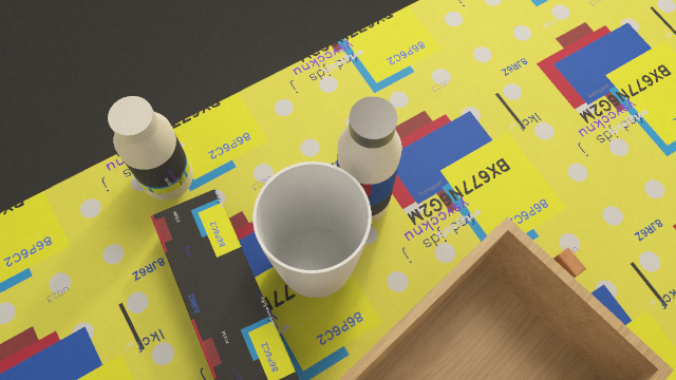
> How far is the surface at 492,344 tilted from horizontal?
0 degrees
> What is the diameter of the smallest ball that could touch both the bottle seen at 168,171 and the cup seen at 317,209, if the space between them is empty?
87 mm
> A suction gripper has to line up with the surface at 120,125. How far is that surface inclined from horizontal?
0 degrees
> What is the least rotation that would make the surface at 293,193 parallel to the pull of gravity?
4 degrees
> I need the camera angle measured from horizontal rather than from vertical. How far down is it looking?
68 degrees
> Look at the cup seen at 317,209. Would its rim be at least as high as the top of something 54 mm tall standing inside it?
Yes
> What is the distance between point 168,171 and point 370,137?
172 mm
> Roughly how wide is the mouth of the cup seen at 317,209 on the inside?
71 mm
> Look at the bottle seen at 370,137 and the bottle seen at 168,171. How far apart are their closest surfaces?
119 mm
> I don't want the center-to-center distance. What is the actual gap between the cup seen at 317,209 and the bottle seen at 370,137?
7 mm
